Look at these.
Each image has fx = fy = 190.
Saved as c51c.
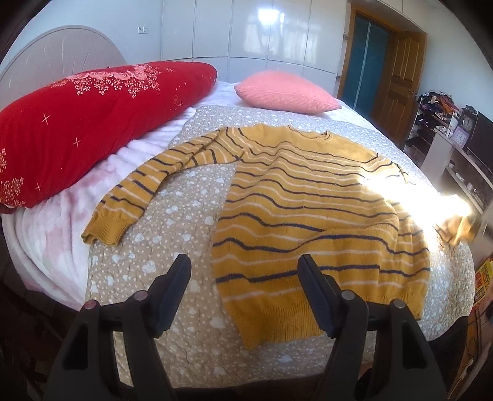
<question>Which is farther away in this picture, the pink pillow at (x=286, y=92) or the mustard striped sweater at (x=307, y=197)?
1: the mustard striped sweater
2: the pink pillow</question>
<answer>2</answer>
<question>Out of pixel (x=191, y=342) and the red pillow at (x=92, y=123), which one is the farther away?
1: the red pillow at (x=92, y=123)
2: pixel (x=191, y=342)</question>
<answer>1</answer>
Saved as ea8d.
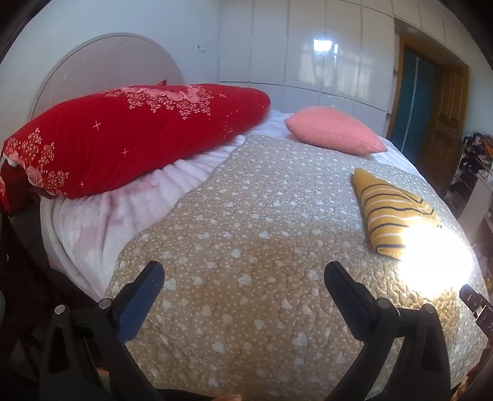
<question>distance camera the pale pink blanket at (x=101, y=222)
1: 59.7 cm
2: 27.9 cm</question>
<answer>2</answer>
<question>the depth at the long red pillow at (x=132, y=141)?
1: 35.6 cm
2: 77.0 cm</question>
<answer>1</answer>
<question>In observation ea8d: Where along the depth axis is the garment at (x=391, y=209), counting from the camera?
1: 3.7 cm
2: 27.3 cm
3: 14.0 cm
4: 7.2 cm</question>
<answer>2</answer>
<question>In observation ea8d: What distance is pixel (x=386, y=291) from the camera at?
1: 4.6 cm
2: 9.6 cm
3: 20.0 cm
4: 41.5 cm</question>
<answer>3</answer>
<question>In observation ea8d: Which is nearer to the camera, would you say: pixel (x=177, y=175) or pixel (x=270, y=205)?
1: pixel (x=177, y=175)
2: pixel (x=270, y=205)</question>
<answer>2</answer>
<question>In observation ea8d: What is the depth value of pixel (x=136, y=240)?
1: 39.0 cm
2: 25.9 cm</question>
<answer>2</answer>
